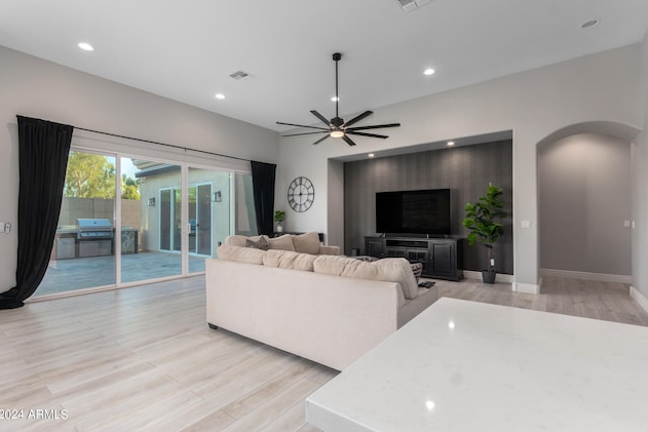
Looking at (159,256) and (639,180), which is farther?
(159,256)

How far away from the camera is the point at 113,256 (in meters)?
5.23

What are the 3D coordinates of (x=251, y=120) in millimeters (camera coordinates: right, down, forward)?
(-1601, -2097, 7094)

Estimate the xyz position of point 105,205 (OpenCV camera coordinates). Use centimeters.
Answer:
(-348, -16, 514)

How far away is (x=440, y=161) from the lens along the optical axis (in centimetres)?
634

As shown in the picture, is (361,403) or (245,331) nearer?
(361,403)

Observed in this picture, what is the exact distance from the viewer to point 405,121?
5.99 meters

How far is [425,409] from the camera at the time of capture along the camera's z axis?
495 mm

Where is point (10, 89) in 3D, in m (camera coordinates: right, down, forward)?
(-4.07, -1.64, 4.20)

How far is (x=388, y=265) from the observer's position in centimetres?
235

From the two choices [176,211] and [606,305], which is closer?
[606,305]

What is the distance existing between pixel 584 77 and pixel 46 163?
745 centimetres

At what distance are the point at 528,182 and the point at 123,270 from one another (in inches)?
259

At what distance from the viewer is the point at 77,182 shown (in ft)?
15.8

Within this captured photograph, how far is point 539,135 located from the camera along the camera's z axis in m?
4.76

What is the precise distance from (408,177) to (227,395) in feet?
18.2

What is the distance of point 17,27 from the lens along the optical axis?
146 inches

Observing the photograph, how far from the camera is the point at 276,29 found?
12.2 feet

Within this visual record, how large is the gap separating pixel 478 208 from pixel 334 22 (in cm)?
397

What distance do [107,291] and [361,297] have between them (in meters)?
4.59

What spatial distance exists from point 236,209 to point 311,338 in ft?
16.7

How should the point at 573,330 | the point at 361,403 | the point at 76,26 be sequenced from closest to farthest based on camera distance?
the point at 361,403 < the point at 573,330 < the point at 76,26

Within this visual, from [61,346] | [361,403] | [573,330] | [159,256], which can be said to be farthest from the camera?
[159,256]
